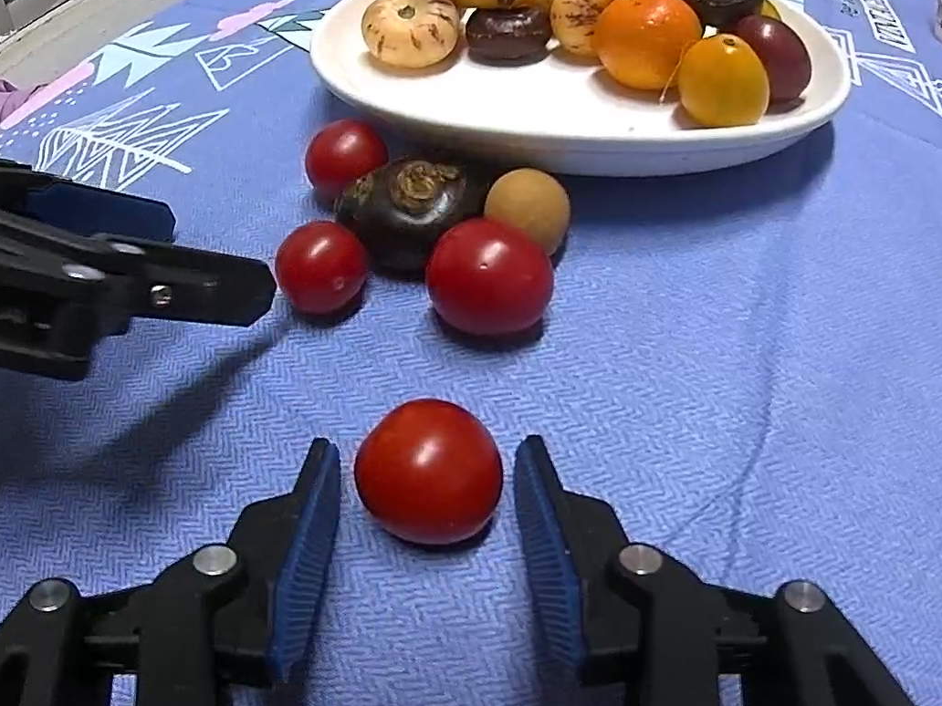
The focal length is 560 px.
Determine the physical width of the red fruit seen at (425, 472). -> Approximately 30 millimetres
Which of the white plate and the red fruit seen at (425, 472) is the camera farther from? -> The white plate
